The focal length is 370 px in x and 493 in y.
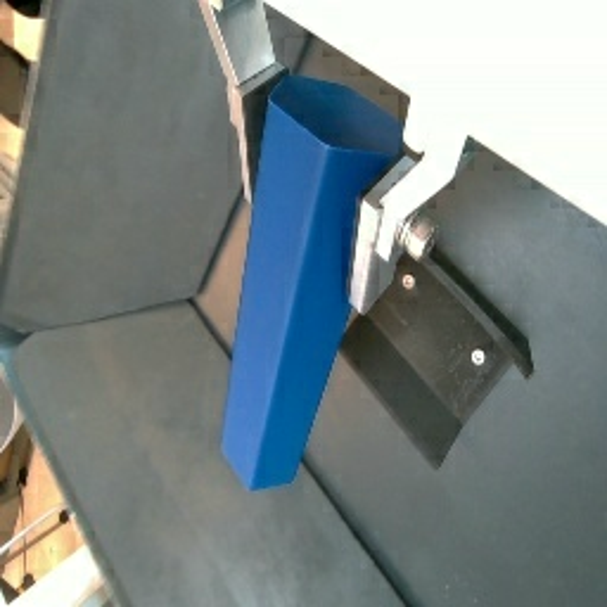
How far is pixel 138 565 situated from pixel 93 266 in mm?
253

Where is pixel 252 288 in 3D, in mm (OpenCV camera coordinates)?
(-18, -5, 150)

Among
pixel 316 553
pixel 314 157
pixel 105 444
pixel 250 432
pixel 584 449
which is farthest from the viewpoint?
pixel 105 444

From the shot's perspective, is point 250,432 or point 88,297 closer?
point 250,432

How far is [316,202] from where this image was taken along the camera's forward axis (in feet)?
0.38

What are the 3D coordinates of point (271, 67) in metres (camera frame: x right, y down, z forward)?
(-0.009, -0.066, 0.136)

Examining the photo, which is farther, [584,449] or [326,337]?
[584,449]

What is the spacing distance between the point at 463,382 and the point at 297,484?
192mm

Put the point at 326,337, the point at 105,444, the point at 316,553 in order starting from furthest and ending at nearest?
1. the point at 105,444
2. the point at 316,553
3. the point at 326,337

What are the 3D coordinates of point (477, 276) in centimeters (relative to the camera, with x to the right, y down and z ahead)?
(15.4, -1.7, 31.4)

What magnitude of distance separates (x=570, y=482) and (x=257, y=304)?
29.9 centimetres

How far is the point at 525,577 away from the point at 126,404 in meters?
0.42

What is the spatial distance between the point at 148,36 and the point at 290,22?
0.437ft

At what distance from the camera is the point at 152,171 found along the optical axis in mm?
394

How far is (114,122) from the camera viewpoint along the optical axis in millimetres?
370

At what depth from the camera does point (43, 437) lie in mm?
417

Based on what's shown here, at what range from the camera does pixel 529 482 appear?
1.020 feet

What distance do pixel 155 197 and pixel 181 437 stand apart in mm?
203

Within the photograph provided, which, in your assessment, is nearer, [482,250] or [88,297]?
[482,250]

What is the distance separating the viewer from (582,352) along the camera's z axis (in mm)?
284

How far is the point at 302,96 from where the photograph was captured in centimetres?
13.1

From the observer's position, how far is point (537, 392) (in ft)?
0.99

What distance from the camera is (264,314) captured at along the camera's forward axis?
5.87 inches
